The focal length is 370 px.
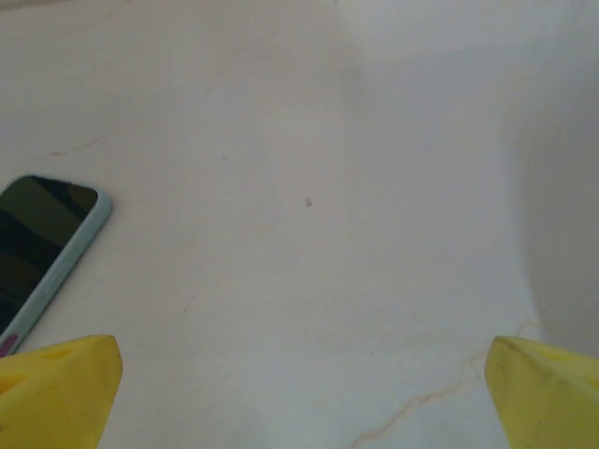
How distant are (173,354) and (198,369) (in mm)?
15

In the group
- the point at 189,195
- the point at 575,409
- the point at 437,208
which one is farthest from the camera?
the point at 189,195

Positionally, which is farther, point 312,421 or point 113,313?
point 113,313

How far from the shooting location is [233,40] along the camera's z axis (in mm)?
300

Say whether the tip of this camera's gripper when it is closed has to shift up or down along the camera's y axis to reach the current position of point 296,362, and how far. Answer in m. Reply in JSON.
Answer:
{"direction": "down", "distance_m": 0.026}

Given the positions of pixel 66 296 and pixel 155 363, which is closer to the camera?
pixel 155 363

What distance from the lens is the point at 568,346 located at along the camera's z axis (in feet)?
0.481

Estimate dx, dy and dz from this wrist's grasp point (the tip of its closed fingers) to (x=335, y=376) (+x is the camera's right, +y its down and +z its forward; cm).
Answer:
(1.4, 3.0, 5.9)

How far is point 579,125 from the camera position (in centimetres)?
20.6

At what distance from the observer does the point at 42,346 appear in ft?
0.582

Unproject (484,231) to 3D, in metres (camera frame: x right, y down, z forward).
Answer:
(0.091, 0.003, 0.179)

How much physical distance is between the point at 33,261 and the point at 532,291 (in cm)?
24.9

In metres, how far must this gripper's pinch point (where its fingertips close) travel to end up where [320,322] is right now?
0.073

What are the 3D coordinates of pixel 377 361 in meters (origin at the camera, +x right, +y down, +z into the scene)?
(0.034, 0.057, 0.153)

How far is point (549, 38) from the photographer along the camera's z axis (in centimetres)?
24.9

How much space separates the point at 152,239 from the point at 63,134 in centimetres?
13.2

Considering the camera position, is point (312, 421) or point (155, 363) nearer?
point (312, 421)

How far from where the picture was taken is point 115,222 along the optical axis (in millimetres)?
213

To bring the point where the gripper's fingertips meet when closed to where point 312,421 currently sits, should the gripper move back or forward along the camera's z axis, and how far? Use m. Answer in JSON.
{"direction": "forward", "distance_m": 0.051}

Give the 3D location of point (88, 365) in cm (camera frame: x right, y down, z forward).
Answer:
(-4.8, 3.2, 8.3)

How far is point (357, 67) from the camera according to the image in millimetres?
260

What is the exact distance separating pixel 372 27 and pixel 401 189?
0.159 m

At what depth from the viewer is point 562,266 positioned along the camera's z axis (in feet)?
0.539

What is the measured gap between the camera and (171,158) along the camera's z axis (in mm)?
235

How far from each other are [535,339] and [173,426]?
153 millimetres

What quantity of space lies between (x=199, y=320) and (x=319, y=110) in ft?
0.492

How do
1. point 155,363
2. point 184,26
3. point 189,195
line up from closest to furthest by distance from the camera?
point 155,363, point 189,195, point 184,26
